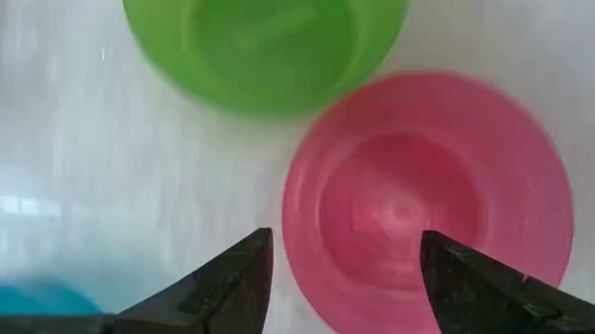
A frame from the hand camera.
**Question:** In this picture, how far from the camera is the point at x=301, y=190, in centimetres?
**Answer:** 18 centimetres

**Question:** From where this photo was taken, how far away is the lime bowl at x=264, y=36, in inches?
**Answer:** 8 inches

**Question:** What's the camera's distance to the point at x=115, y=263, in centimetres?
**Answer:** 19 centimetres

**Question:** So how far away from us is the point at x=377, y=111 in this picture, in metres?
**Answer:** 0.19 metres

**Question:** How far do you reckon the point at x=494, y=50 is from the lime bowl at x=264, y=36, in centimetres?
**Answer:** 12 centimetres

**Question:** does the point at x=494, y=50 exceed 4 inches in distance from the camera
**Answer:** Yes

